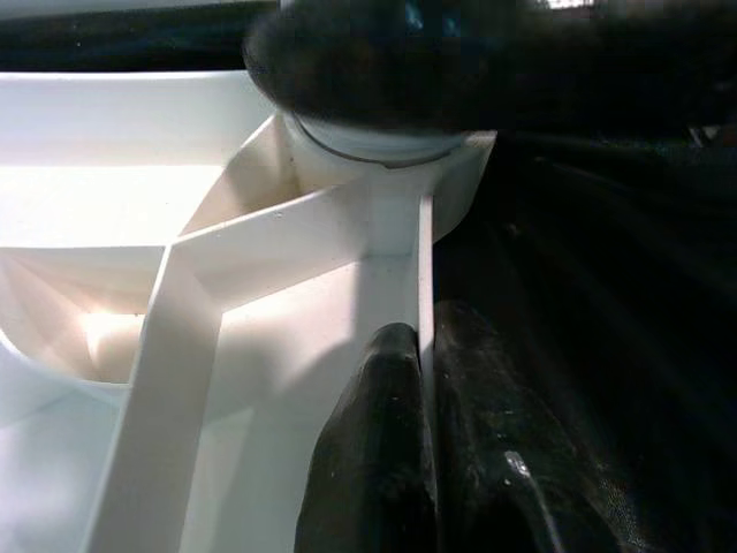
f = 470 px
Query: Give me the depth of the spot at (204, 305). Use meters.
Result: 0.124 meters
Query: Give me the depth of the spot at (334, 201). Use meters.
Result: 0.114 meters
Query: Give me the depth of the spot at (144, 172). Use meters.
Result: 0.168 meters
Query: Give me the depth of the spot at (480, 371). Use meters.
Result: 0.068 meters
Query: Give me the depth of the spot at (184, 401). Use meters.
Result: 0.109 meters
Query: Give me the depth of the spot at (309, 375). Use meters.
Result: 0.119 meters
